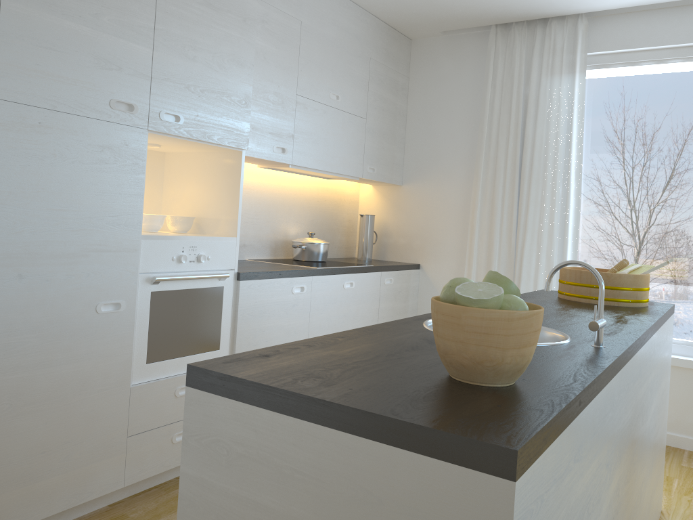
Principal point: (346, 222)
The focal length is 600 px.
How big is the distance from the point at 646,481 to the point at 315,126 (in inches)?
99.7

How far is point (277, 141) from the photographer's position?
3.42m

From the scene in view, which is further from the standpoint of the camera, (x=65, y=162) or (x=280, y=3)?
(x=280, y=3)

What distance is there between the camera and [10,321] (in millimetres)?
2004

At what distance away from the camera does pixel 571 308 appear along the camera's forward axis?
7.65 feet

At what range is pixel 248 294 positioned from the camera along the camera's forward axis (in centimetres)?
298

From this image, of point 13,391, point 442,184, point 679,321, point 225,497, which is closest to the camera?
point 225,497

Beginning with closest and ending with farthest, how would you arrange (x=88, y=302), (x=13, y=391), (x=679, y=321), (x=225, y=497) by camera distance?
(x=225, y=497) → (x=13, y=391) → (x=88, y=302) → (x=679, y=321)

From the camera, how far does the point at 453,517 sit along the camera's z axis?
2.61 feet

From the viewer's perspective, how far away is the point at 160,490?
2.63 meters

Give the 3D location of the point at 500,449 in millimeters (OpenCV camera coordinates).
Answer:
(197, 290, 766)

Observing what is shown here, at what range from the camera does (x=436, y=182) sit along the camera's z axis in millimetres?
4560

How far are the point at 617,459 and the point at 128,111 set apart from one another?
2.03 meters

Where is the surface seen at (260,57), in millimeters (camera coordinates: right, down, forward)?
(-467, -895, 3265)

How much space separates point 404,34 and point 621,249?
2224mm

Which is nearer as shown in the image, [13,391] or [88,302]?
[13,391]

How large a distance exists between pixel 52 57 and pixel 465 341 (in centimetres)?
179

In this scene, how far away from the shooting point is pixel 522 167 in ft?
13.5

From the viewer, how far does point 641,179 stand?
3879mm

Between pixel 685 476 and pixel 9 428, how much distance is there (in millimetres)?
3224

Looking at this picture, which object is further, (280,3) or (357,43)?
(357,43)

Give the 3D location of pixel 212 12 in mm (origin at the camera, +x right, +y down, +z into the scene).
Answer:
(-602, -940, 2685)

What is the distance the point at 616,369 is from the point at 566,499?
47 cm
